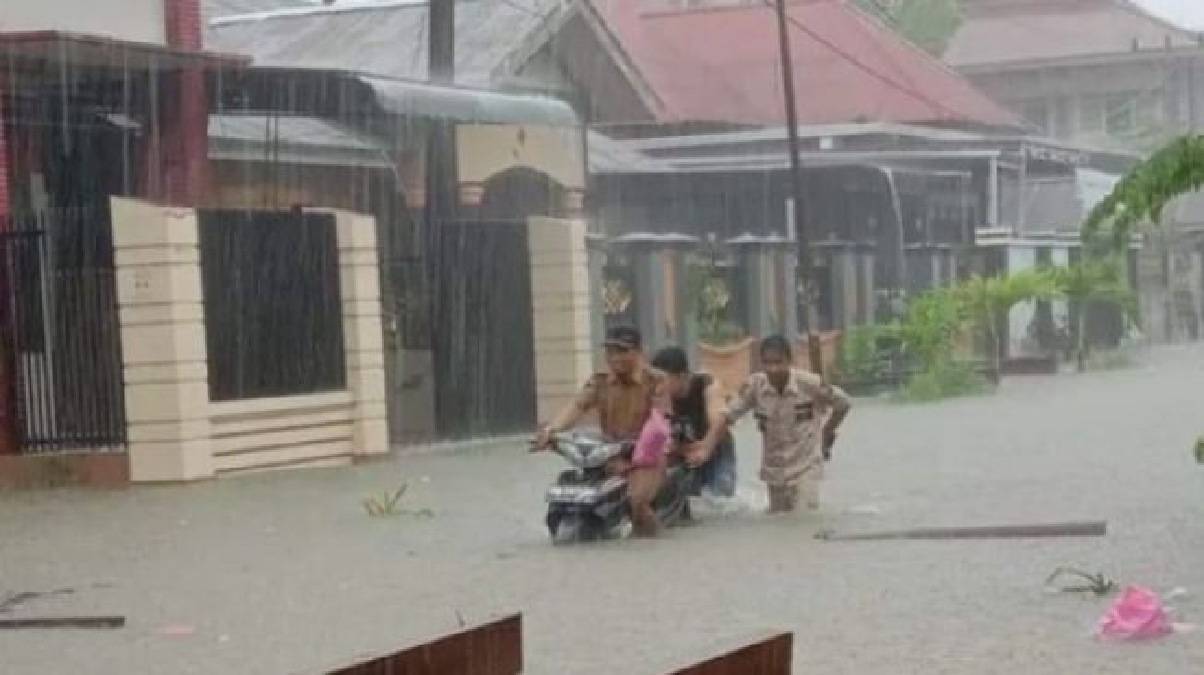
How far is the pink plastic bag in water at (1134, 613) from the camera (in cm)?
938.3
